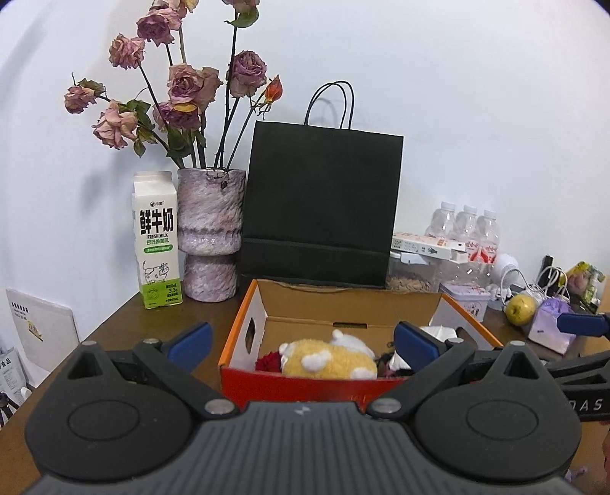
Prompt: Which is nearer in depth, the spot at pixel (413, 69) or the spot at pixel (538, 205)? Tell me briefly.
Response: Should be the spot at pixel (413, 69).

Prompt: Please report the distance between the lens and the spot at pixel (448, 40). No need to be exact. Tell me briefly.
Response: I'd say 47 cm.

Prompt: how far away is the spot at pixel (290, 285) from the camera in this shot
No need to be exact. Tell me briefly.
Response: The depth is 45 cm.

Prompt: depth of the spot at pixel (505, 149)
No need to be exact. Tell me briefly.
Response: 54 cm or so.

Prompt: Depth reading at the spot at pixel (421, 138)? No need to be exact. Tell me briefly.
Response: It's 54 cm away.

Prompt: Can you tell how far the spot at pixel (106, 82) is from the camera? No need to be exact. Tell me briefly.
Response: That's 48 cm.

